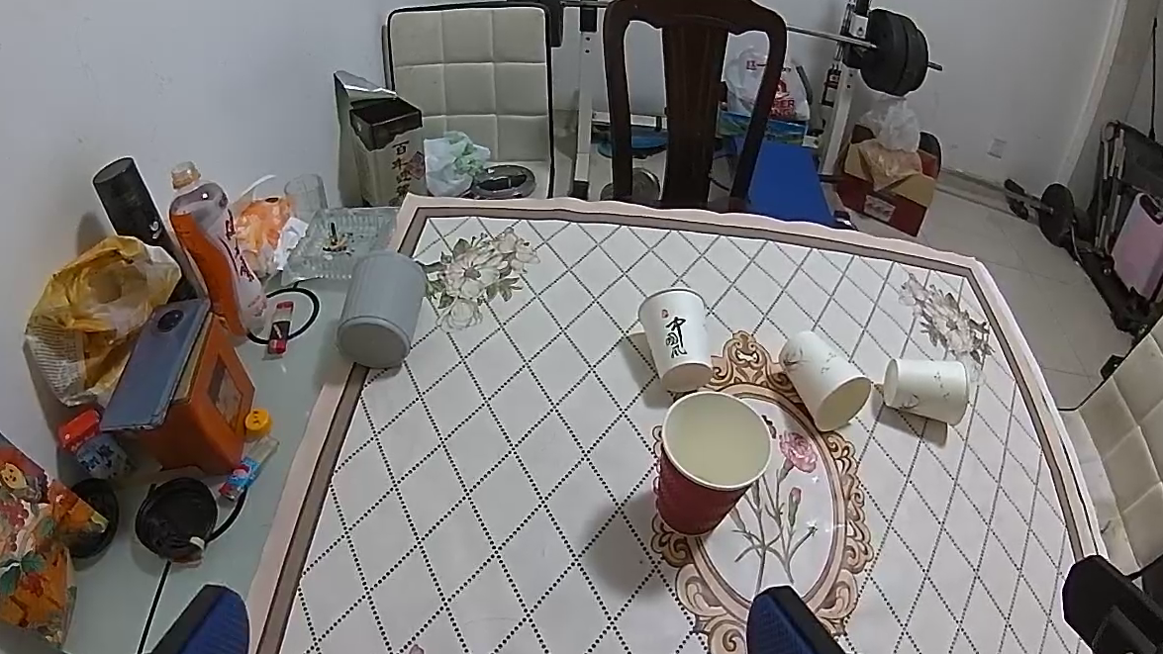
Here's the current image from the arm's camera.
1. If you rotated the image a full 360 degrees, which side of the red paper cup would the bottle located at (200, 212) be on, left or right?
A) right
B) left
B
2. Where, left or right, would the bottle located at (200, 212) be in a top-bottom flipped copy of the picture?
A) right
B) left
B
3. Reading across the image the way English is read, which one comes later, the grey cylinder located at (387, 283) or the red paper cup?
A) the red paper cup
B) the grey cylinder
A
4. If the items were numbered upward starting from the bottom of the picture, which of the red paper cup or the bottle located at (200, 212) gets the smaller number?
A) the bottle
B) the red paper cup
B
